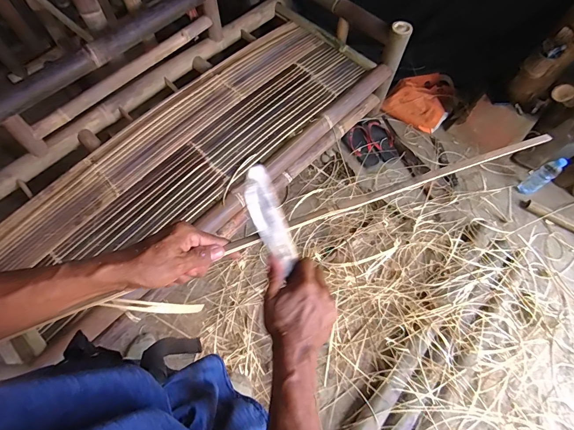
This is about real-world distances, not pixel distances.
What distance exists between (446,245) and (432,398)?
1.760ft

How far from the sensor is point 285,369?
412mm

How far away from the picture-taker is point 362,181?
1427mm

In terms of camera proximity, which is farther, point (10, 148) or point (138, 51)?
point (10, 148)

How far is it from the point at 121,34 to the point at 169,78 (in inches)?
9.82

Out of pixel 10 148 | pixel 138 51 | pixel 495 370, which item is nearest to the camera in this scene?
pixel 495 370

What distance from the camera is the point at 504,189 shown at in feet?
4.709

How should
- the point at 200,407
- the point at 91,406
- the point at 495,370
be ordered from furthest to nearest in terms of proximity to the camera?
the point at 495,370
the point at 200,407
the point at 91,406

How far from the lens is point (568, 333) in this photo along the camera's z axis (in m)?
1.212

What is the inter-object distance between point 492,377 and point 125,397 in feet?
3.943

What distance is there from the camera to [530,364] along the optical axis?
115.2cm

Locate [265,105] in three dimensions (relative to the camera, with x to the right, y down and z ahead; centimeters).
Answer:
(-7.9, -40.5, 126.1)

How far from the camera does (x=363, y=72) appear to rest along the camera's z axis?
1.312m

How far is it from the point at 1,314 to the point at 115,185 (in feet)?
2.899

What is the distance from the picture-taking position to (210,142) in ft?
3.934

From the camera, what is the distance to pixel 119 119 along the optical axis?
1315mm

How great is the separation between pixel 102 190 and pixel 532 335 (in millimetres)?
1524

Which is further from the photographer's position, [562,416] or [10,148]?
[10,148]

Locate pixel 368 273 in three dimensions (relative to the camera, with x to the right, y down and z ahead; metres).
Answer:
(0.306, 0.220, 1.276)

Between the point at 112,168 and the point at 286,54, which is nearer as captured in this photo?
the point at 112,168

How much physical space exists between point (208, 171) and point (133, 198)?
26.7 centimetres

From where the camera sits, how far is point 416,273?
4.262ft

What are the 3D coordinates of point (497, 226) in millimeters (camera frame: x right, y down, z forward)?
(813, 43, 1316)
